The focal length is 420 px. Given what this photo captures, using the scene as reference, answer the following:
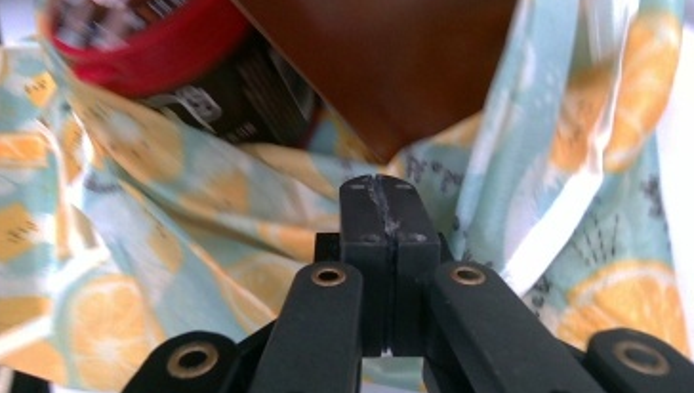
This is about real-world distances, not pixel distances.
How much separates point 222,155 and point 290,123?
0.028m

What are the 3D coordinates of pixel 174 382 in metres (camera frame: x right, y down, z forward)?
(-0.022, 0.024, 0.053)

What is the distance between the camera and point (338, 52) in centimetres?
10.0

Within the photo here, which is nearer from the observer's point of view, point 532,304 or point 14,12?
point 532,304

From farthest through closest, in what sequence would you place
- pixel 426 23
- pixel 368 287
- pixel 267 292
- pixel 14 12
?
pixel 14 12, pixel 267 292, pixel 426 23, pixel 368 287

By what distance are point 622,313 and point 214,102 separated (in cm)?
12.7

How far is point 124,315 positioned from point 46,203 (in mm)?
69

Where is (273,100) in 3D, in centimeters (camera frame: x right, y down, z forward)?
(-2.5, -3.3, 14.1)

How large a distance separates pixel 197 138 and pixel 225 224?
0.098ft

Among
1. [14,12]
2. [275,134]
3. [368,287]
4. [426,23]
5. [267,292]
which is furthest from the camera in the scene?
[14,12]

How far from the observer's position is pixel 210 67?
119 mm

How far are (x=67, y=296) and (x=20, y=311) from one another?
0.064 feet

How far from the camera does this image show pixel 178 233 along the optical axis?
145 mm

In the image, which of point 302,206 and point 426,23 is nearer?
point 426,23

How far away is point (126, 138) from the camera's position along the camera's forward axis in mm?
129

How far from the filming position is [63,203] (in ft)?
0.558

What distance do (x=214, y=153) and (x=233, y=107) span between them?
1.8 centimetres

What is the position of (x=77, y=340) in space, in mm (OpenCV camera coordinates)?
(-95, 51, 146)

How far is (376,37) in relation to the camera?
3.91 inches

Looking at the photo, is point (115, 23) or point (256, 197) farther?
point (256, 197)

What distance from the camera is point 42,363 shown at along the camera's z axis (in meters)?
0.146

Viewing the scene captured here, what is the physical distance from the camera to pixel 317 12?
0.295 feet

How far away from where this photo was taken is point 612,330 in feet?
0.197
